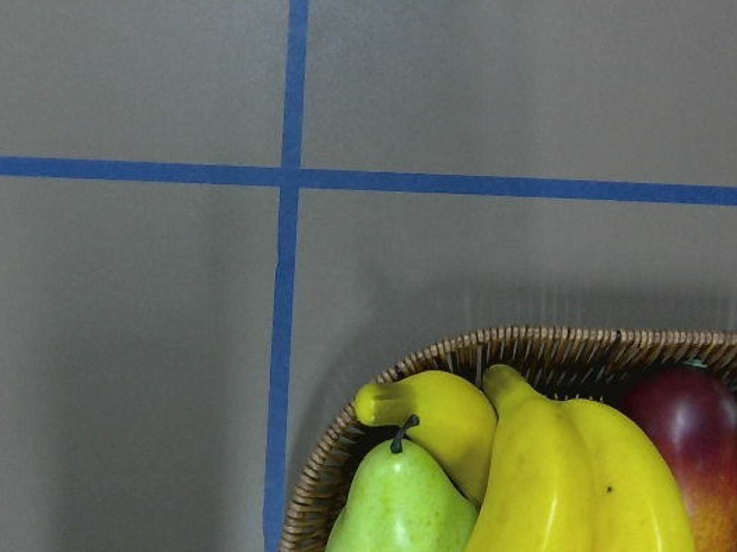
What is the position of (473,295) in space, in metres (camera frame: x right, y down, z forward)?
(0.055, 0.010, 0.343)

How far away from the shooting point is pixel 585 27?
1.165ft

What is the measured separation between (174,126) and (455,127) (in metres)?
0.149

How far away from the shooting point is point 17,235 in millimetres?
328

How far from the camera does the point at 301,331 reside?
13.22 inches

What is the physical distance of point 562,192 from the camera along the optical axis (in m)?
0.349

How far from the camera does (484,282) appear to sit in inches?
13.55

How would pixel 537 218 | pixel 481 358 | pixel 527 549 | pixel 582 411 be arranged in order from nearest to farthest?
pixel 527 549, pixel 582 411, pixel 481 358, pixel 537 218

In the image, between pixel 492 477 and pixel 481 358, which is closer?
pixel 492 477

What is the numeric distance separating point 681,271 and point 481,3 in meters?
0.179

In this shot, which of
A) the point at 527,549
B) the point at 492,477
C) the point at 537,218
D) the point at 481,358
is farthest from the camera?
the point at 537,218

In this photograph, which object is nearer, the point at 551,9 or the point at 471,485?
the point at 471,485

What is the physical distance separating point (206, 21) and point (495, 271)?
20.3cm

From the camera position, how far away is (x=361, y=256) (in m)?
0.340

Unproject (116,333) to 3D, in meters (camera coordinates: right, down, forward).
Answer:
(-0.130, 0.030, 0.329)

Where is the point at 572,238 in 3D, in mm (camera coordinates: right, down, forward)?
(108, -20, 349)

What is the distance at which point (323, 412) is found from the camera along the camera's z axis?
335 mm

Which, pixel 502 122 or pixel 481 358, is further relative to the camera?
pixel 502 122

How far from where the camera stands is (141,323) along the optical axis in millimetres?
330

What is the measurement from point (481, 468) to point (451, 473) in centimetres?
1.4

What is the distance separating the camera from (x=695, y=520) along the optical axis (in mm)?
276

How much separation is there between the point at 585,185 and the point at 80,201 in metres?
0.267

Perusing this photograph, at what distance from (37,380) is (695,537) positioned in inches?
12.48
